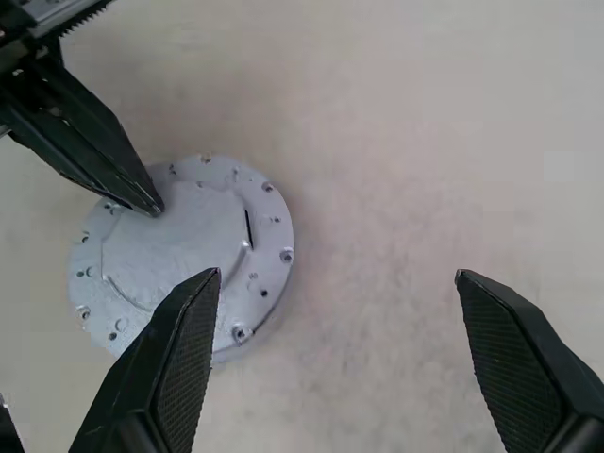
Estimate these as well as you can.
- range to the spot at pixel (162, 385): 6.2 centimeters.
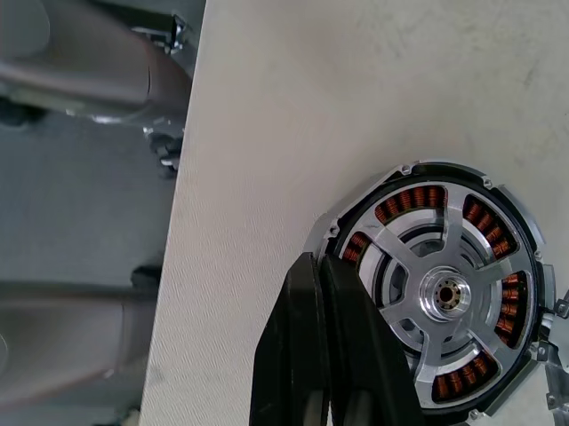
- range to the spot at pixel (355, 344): 6.5 centimeters.
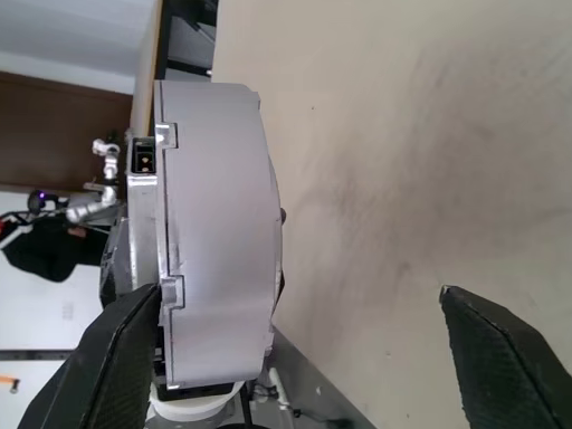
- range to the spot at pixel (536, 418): 7.0 centimeters.
